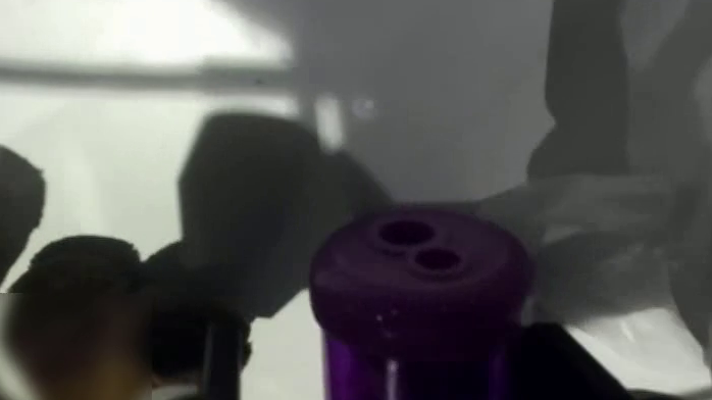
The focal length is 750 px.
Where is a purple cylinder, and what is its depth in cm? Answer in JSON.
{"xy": [422, 271], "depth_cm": 14.1}
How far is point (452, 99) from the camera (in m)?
0.164
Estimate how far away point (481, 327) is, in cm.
13.4
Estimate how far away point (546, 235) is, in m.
0.176
